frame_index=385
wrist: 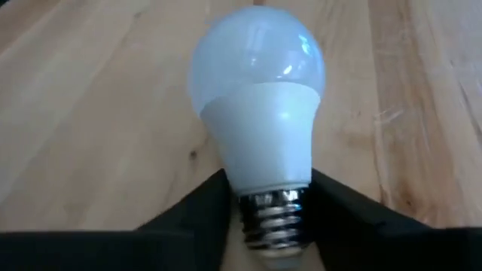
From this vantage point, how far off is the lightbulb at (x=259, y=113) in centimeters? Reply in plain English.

The lightbulb at (x=259, y=113) appears at a camera distance of 8.4 centimetres.

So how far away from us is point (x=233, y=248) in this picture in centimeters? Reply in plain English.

Point (x=233, y=248) is at a depth of 10.0 centimetres.

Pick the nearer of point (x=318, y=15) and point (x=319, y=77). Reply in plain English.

In the depth comparison of point (x=318, y=15) and point (x=319, y=77), the closer one is point (x=319, y=77).

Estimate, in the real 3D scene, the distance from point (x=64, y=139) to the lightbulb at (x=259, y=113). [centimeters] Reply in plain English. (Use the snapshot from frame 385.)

Measured point to point, point (x=64, y=139) and the lightbulb at (x=259, y=113) are 12.2 centimetres apart.

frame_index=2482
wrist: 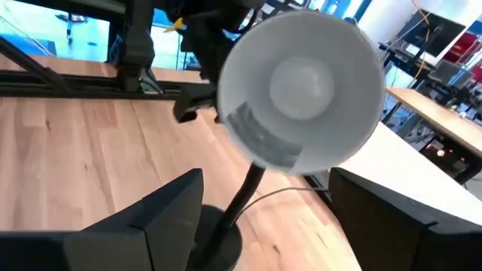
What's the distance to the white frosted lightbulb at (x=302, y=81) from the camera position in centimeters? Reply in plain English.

The white frosted lightbulb at (x=302, y=81) appears at a camera distance of 22.3 centimetres.

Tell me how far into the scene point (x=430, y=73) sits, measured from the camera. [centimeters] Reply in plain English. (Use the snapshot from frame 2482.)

The depth of point (x=430, y=73) is 265.7 centimetres.

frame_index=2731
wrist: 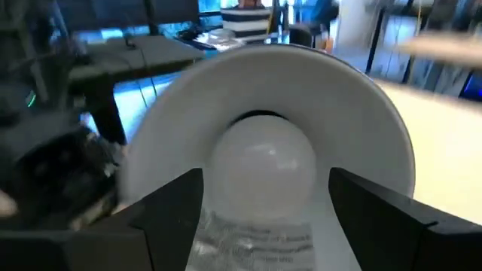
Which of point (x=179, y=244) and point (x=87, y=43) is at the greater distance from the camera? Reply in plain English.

Checking point (x=179, y=244) against point (x=87, y=43), the farther from the camera turns out to be point (x=87, y=43).

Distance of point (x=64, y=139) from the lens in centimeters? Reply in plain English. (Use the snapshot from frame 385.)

Point (x=64, y=139) has a depth from the camera of 13.8 centimetres.

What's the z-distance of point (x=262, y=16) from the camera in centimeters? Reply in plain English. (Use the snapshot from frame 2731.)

Looking through the camera, point (x=262, y=16) is about 229.1 centimetres away.

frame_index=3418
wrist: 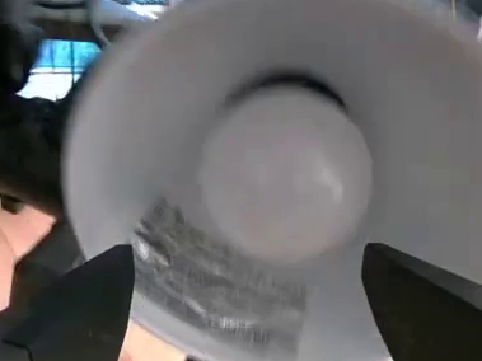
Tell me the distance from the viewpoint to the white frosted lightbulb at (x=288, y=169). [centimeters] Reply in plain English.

The white frosted lightbulb at (x=288, y=169) is at a depth of 16.5 centimetres.

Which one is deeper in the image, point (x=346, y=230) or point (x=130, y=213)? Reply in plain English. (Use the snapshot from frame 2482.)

Comparing point (x=130, y=213) with point (x=346, y=230), the object at greater depth is point (x=346, y=230).

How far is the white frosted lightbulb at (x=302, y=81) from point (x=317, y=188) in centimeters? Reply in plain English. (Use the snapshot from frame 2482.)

Going straight from the white frosted lightbulb at (x=302, y=81) to point (x=317, y=188) covers 46.4 centimetres.

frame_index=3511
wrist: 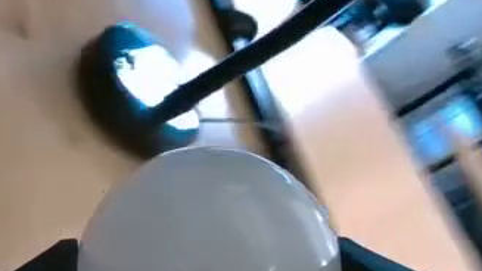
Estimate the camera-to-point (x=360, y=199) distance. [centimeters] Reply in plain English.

Point (x=360, y=199) has a depth from the camera of 82.9 centimetres.

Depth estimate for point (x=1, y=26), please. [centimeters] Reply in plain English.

Looking through the camera, point (x=1, y=26) is about 36.0 centimetres away.

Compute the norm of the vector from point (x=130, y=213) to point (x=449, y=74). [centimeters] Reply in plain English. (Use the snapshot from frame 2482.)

The estimated distance from point (x=449, y=74) to point (x=130, y=213) is 361.6 centimetres.

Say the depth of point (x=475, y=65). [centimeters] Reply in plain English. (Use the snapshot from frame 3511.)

The distance between the lens and point (x=475, y=65) is 318.9 centimetres.

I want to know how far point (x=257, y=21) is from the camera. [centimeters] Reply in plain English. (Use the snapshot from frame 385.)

In camera coordinates, point (x=257, y=21) has a depth of 8.7 centimetres.

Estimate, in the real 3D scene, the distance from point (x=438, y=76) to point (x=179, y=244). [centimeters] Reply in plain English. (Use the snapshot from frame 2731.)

Taking depth into account, point (x=438, y=76) and point (x=179, y=244) are 280.2 centimetres apart.

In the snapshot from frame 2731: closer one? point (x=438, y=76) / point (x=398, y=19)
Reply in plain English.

Of the two, point (x=438, y=76) and point (x=398, y=19), the one nearest the camera is point (x=438, y=76).

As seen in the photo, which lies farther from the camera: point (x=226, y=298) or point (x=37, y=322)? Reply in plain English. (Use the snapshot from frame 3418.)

Between point (x=37, y=322) and point (x=226, y=298), the one that lies farther from the camera is point (x=226, y=298).

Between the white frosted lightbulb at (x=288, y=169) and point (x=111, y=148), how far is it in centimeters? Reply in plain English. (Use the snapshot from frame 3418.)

The white frosted lightbulb at (x=288, y=169) lies at a distance from point (x=111, y=148) of about 6.9 centimetres.

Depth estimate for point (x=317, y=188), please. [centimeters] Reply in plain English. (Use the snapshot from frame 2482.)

From where the picture was taken, point (x=317, y=188) is about 62.7 centimetres away.

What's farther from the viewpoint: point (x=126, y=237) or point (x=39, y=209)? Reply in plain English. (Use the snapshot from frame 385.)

Out of point (x=126, y=237) and point (x=39, y=209), the one further from the camera is point (x=39, y=209).

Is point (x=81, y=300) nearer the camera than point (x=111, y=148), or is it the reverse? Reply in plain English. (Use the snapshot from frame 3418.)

Of point (x=81, y=300) and point (x=111, y=148), the one in front from the camera's view is point (x=81, y=300).

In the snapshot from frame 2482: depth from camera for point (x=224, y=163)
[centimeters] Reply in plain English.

Point (x=224, y=163) is at a depth of 58.3 centimetres.

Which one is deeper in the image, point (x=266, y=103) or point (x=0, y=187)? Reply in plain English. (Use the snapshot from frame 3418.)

Comparing point (x=266, y=103) and point (x=0, y=187), the more distant object is point (x=0, y=187).

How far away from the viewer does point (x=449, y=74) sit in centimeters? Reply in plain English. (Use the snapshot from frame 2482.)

Point (x=449, y=74) lies at roughly 273.2 centimetres from the camera.

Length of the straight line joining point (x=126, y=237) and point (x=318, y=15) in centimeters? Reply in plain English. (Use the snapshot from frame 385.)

In the real scene, point (x=126, y=237) and point (x=318, y=15) are separated by 19.3 centimetres, point to point.

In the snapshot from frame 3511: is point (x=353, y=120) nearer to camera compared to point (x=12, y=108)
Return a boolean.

false

